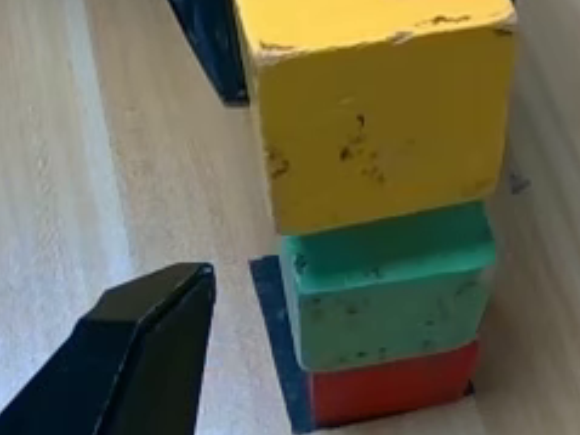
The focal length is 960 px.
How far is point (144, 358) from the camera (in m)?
0.100
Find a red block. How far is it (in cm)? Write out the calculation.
Position in the image: (399, 387)
Edge pixels: (311, 401), (471, 371)
Apparent size = √((471 - 311)² + (401 - 371)²) = 163 px
True size ≈ 3.9 cm
Distance from the camera = focal length · true size / apparent size = 960 · 3.9 / 163 = 23.0 cm
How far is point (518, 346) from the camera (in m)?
0.257
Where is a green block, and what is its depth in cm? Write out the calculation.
Position in the image: (394, 290)
Edge pixels: (290, 308), (488, 271)
Apparent size = √((488 - 290)² + (308 - 271)²) = 201 px
True size ≈ 4.0 cm
Distance from the camera = focal length · true size / apparent size = 960 · 4.0 / 201 = 19.1 cm
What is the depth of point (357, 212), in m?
0.173
